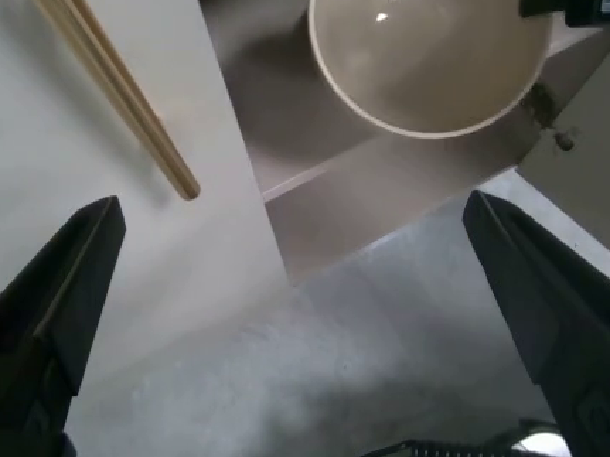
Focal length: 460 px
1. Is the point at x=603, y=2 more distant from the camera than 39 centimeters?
no
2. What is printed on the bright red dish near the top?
The dish near the top is beige, not bright red, and no print can be seen on it.
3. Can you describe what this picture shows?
Two dark gripper fingers frame a view down onto a grey floor, a white panel with a gold-coloured bar handle, and a round beige dish in an open cabinet or drawer.
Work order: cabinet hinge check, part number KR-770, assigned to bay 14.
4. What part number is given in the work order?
KR-770
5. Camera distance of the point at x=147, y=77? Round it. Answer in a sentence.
The range from the camera to the point at x=147, y=77 is 19 centimeters.
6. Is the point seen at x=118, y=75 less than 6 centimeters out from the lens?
no
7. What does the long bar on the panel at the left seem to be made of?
It looks like shiny, gold-coloured metal.
